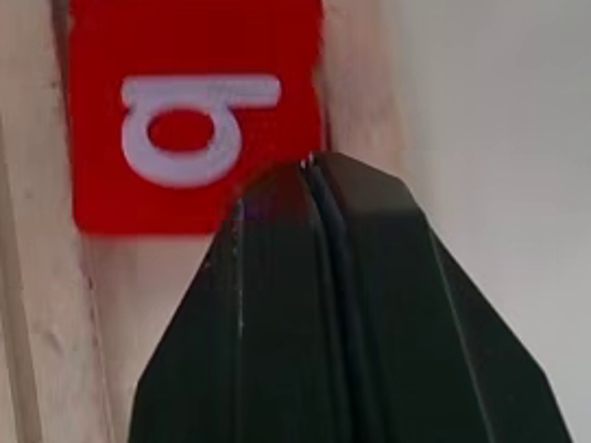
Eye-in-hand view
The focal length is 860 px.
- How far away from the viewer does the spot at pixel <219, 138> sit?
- That's 10.5 cm.
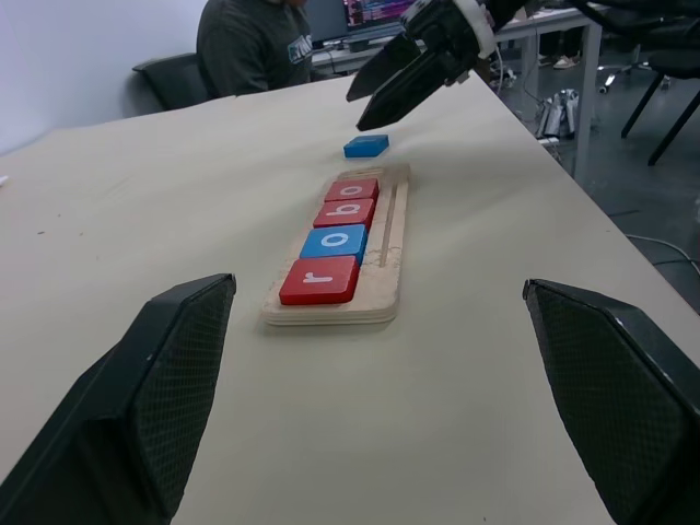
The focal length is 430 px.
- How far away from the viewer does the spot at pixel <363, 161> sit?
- That's 35.8 cm.
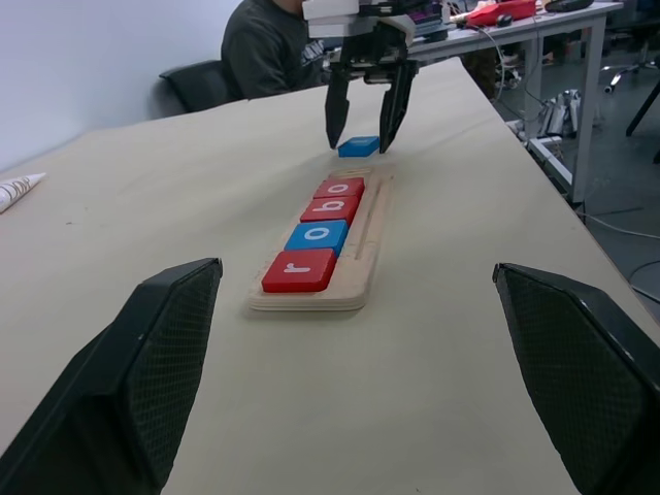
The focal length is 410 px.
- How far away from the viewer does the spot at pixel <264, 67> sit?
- That's 103.3 cm.
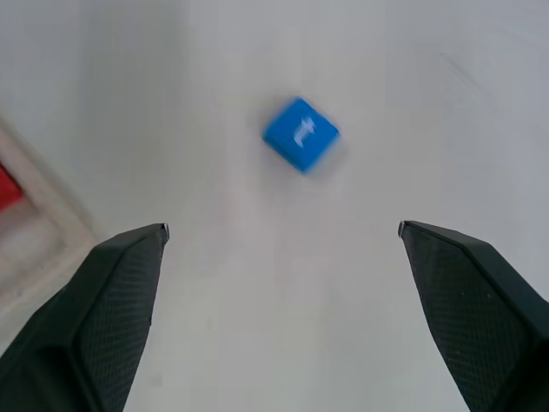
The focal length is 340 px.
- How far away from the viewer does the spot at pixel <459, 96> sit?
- That's 21.8 cm.
